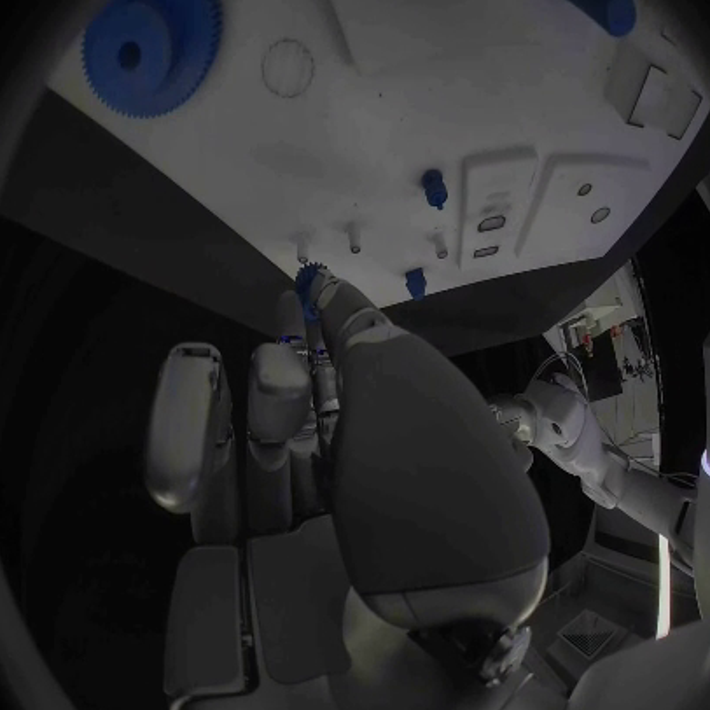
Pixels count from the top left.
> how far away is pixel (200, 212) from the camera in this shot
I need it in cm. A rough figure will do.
Its depth is about 13cm.
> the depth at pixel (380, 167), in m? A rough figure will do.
That's 0.13m.
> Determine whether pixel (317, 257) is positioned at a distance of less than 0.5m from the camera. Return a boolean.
True
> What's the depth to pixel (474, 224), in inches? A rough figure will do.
It's about 6in away.
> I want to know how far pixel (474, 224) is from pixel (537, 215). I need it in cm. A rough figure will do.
That's roughly 6cm.
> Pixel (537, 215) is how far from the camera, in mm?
It's 149mm away.
